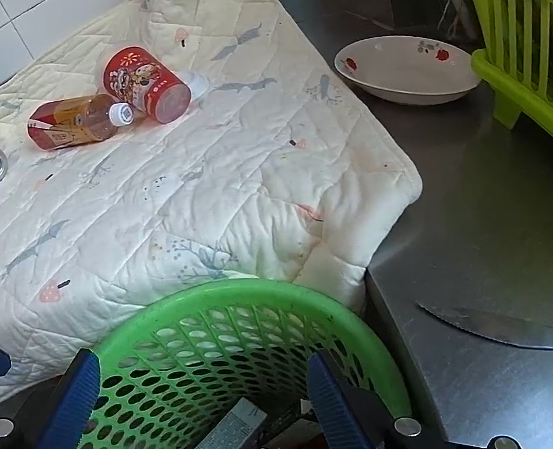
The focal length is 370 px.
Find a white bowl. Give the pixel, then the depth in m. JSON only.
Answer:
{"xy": [406, 69], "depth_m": 0.436}

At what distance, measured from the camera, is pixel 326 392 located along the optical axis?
0.098 m

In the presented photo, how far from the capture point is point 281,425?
0.352 meters

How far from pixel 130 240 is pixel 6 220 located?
23.1 cm

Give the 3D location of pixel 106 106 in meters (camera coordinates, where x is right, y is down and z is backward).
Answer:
(-0.212, -0.158, -0.428)

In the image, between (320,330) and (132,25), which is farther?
(132,25)

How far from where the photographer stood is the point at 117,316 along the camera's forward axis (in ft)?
0.975

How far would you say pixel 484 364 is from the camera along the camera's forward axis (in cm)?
18.9

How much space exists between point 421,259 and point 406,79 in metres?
0.281

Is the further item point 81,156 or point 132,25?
point 132,25

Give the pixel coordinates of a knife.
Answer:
(532, 332)

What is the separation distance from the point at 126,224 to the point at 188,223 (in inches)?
2.61

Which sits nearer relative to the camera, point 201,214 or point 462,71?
point 201,214

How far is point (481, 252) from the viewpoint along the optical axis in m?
0.242

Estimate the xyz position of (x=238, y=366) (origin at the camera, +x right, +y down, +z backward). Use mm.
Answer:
(-37, 150, -371)

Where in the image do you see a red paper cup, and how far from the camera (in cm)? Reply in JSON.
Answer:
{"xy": [145, 85], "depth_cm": 39.7}

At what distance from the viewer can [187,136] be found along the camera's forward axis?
40.3 centimetres

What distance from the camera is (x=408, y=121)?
1.196ft

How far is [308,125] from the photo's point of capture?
36.7 centimetres

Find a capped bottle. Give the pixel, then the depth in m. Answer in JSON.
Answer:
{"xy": [75, 121], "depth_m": 0.417}

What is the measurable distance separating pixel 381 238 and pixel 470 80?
0.262 meters
